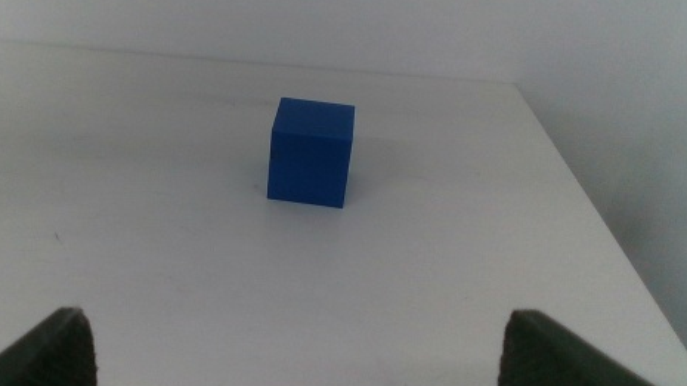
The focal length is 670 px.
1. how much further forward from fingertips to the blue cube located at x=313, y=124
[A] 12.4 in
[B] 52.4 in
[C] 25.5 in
[A]
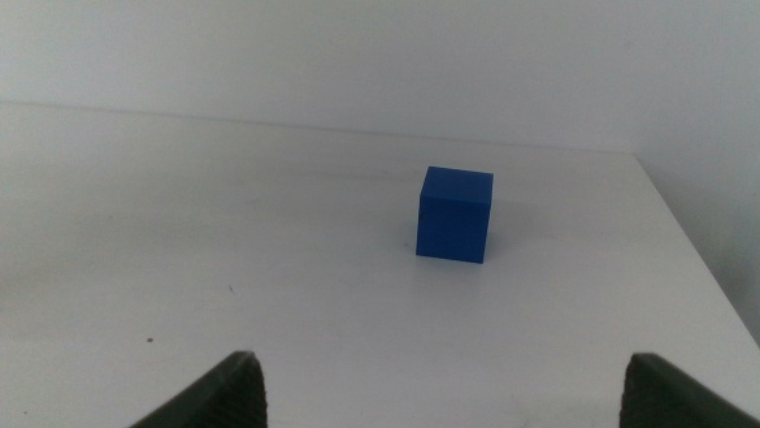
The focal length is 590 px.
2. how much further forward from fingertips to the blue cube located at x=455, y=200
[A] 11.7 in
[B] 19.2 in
[A]
